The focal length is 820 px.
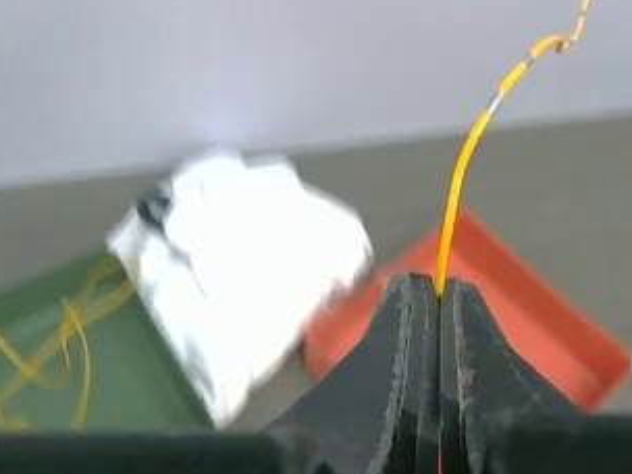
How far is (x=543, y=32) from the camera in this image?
2.427ft

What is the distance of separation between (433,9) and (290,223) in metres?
0.219

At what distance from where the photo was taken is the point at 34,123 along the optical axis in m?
0.702

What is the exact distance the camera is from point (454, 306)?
0.393ft

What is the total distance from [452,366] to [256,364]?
551mm

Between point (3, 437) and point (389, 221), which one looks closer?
point (3, 437)

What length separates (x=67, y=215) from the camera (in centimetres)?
74.3

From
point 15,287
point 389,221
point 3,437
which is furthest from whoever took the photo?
point 389,221

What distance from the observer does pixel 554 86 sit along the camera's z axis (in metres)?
0.811

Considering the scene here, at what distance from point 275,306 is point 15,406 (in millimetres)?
199

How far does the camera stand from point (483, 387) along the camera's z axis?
0.088 meters

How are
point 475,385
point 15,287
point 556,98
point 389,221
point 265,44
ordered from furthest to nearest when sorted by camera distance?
point 556,98 → point 389,221 → point 265,44 → point 15,287 → point 475,385

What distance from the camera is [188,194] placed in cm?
68.9

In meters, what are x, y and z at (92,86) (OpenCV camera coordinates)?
(-0.175, -0.121, 0.682)

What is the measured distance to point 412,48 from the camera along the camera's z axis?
0.723 metres

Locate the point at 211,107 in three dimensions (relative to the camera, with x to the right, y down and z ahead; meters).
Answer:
(-0.089, -0.114, 0.731)

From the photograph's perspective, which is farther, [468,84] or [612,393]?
[468,84]

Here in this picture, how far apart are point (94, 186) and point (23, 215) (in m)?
0.062

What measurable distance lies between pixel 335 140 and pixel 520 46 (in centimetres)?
20.1

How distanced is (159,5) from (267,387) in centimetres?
30.4

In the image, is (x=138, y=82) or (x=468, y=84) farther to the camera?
(x=468, y=84)

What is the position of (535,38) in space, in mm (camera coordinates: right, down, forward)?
(207, -188, 744)

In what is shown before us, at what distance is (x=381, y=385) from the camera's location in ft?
0.298
